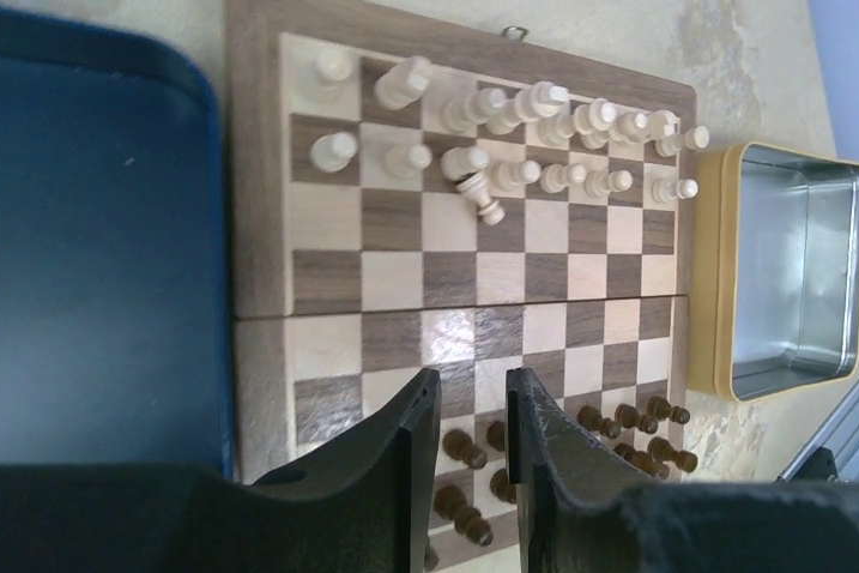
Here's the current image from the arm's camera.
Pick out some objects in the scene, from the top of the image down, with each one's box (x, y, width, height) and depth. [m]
wooden chessboard: [228, 0, 467, 567], 0.241 m
white chess piece: [374, 56, 58, 54], 0.214 m
white chess piece: [441, 88, 66, 45], 0.247 m
white chess piece: [310, 132, 48, 41], 0.218 m
white chess piece: [383, 144, 48, 35], 0.232 m
white chess piece: [440, 146, 49, 35], 0.253 m
white chess piece: [489, 161, 51, 31], 0.270 m
white chess piece: [540, 163, 47, 31], 0.286 m
white chess piece: [583, 170, 50, 28], 0.301 m
white chess piece: [456, 171, 50, 54], 0.256 m
white chess piece: [652, 177, 46, 27], 0.332 m
brown chess piece: [646, 396, 44, 28], 0.349 m
brown chess piece: [615, 404, 44, 30], 0.333 m
brown chess piece: [486, 421, 20, 31], 0.284 m
brown chess piece: [442, 429, 46, 41], 0.269 m
brown chess piece: [647, 438, 51, 36], 0.352 m
brown chess piece: [434, 484, 60, 63], 0.266 m

